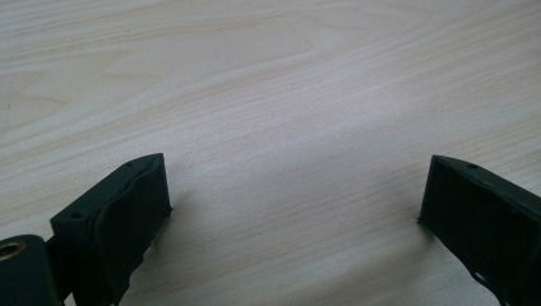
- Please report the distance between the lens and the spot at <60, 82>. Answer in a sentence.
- The spot at <60, 82> lies at roughly 12.7 cm from the camera.
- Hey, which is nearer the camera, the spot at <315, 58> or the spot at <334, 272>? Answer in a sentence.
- Between the spot at <315, 58> and the spot at <334, 272>, the one that comes first in depth is the spot at <334, 272>.
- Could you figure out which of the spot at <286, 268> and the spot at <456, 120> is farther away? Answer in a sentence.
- Of the spot at <286, 268> and the spot at <456, 120>, the more distant from the viewpoint is the spot at <456, 120>.
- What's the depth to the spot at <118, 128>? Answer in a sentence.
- Judging by eye, the spot at <118, 128> is 11.6 cm from the camera.
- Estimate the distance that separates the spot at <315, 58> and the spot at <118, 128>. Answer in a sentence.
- The Euclidean distance from the spot at <315, 58> to the spot at <118, 128> measures 9.4 cm.
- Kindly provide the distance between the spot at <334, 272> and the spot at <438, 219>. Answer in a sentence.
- Measured point to point, the spot at <334, 272> and the spot at <438, 219> are 3.6 cm apart.
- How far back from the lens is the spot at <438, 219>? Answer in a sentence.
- The spot at <438, 219> has a depth from the camera of 8.0 cm.
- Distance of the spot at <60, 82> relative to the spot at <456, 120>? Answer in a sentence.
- The direct distance between the spot at <456, 120> and the spot at <60, 82> works out to 17.6 cm.
